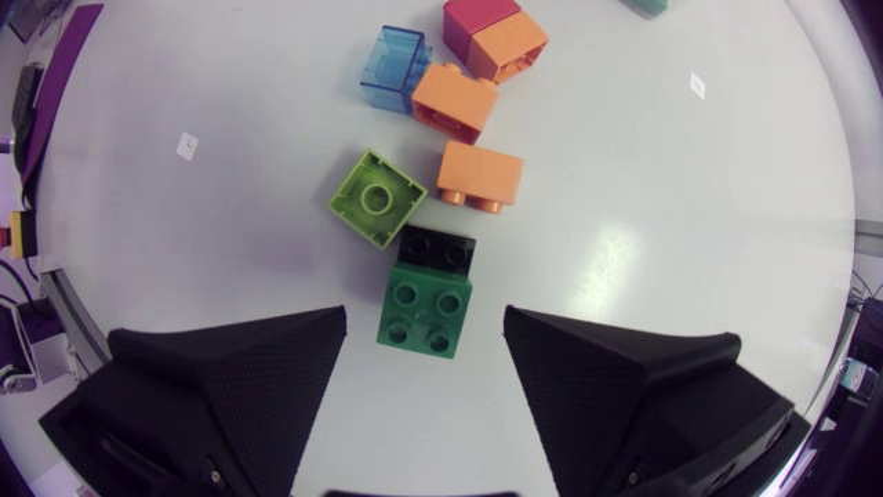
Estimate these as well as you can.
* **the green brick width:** 3 centimeters.
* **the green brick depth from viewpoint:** 11 centimeters.
